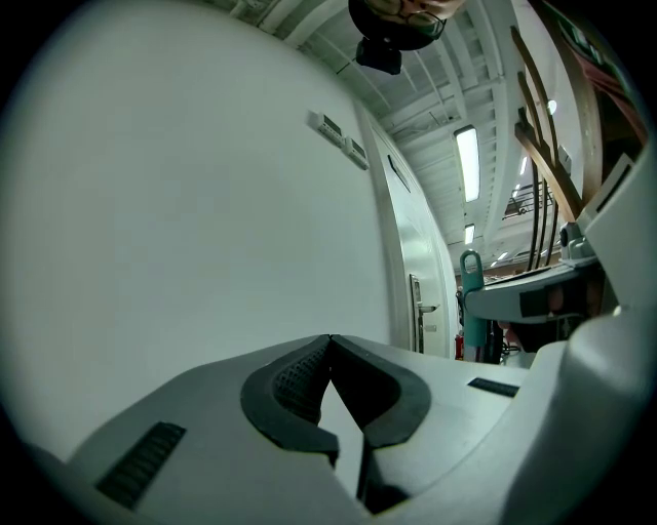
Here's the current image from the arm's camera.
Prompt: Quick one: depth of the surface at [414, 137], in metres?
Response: 1.247 metres.

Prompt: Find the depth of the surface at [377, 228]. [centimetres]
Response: 40.0 centimetres.

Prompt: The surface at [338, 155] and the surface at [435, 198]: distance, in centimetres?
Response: 214.7 centimetres.

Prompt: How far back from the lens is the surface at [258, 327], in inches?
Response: 5.6 inches.

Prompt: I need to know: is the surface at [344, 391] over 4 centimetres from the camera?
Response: Yes.

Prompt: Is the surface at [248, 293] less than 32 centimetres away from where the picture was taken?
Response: Yes.

